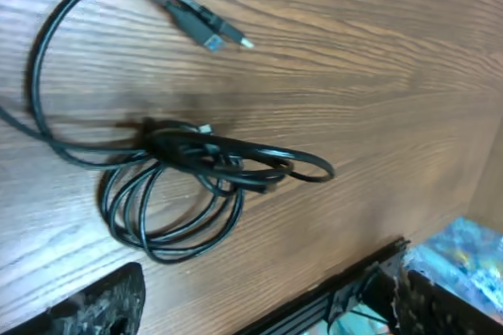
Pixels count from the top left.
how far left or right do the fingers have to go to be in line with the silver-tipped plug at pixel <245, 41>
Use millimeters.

Left: 23 millimeters

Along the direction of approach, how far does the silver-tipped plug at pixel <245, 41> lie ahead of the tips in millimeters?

About 203 millimeters

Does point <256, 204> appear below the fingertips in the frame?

No

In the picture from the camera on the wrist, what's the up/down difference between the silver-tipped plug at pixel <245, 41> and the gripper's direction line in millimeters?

Up: 50 millimeters

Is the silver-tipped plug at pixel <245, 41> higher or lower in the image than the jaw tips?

Higher

